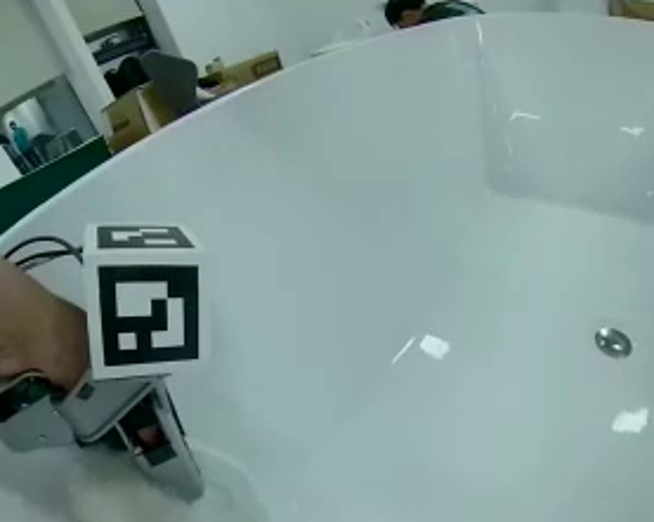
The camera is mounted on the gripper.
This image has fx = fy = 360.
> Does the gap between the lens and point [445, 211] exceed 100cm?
no
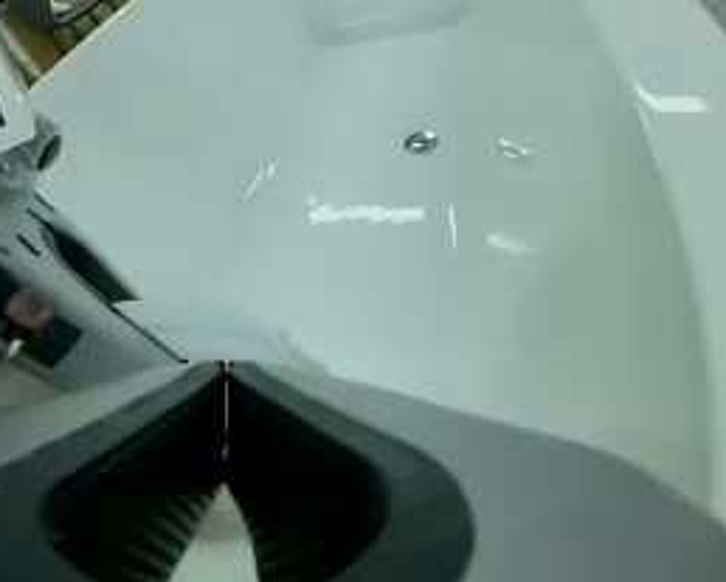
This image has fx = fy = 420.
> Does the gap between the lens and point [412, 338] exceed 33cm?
yes
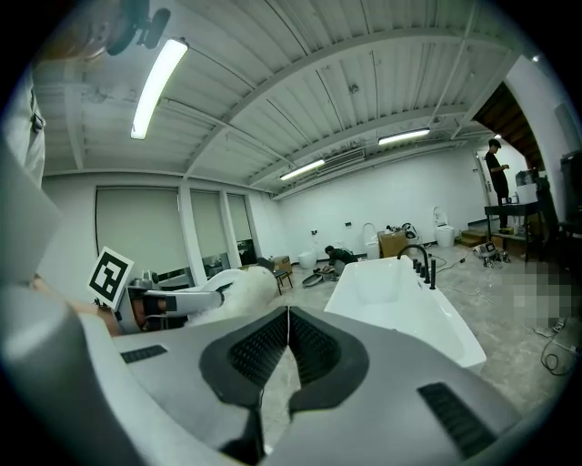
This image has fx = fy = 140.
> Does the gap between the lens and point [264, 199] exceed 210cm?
yes
